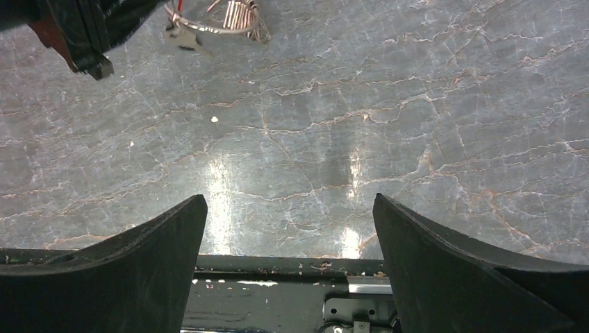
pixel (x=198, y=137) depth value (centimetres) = 32.1
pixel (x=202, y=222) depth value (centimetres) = 14.4
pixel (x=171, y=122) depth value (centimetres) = 32.2
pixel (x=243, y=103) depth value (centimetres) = 31.4
